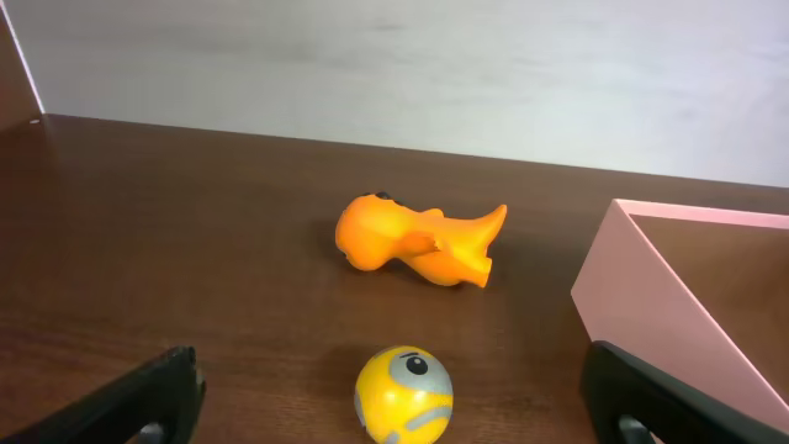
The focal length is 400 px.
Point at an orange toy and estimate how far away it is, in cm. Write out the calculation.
Location: (439, 244)
Endpoints: (335, 231), (488, 246)
Size in the image = √((488 - 335)² + (246 - 231)²) = 154 px
True size ≈ 13.0 cm
Depth = focal length · true size / size in the image = 400 · 13.0 / 154 = 33.8 cm
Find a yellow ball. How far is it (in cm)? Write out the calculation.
Location: (403, 384)
Endpoints: (355, 395), (451, 395)
Size in the image = 451 - 355 = 96 px
True size ≈ 5.5 cm
Depth = focal length · true size / size in the image = 400 · 5.5 / 96 = 22.9 cm
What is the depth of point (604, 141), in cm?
60.3
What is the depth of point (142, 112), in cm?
60.9
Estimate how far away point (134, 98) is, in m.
0.60
